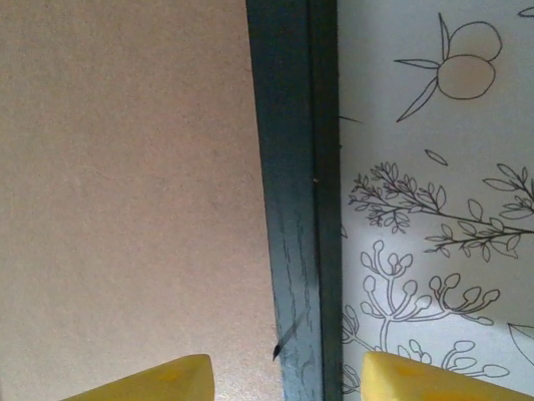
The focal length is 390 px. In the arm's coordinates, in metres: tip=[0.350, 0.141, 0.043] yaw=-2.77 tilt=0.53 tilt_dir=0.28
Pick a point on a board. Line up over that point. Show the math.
Board: at (110, 182)
Going straight down, the gripper lands at: (330, 315)
Gap right in the image ≈ -0.095 m
Gap up in the image ≈ 0.026 m
Image right, in the arm's axes = (cos(yaw), sin(yaw)) = (cos(-2.77), sin(-2.77)) = (-0.932, -0.363)
Image up, in the arm's axes = (-sin(yaw), cos(yaw)) = (0.363, -0.932)
Move = gap right * image right + gap up * image up = -0.095 * (-0.932, -0.363) + 0.026 * (0.363, -0.932) = (0.098, 0.010) m
Target = tip + move = (0.350, 0.141) + (0.098, 0.010) = (0.448, 0.151) m
Length of the move = sqrt(0.098^2 + 0.010^2) = 0.099 m
Lined up already (within 0.02 m)? 0.099 >= 0.02, so no
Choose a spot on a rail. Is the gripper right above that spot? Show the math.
Rail: at (295, 182)
Going straight down, the gripper lands at: (330, 315)
Gap right in the image ≈ -0.010 m
Gap up in the image ≈ 0.039 m
Image right, in the arm's axes = (cos(yaw), sin(yaw)) = (cos(-2.77), sin(-2.77)) = (-0.932, -0.363)
Image up, in the arm's axes = (-sin(yaw), cos(yaw)) = (0.363, -0.932)
Move = gap right * image right + gap up * image up = -0.010 * (-0.932, -0.363) + 0.039 * (0.363, -0.932) = (0.023, -0.033) m
Target = tip + move = (0.350, 0.141) + (0.023, -0.033) = (0.373, 0.108) m
Length of the move = sqrt(0.023^2 + (-0.033)^2) = 0.040 m
Lined up (within 0.02 m)? 0.040 >= 0.02, so no
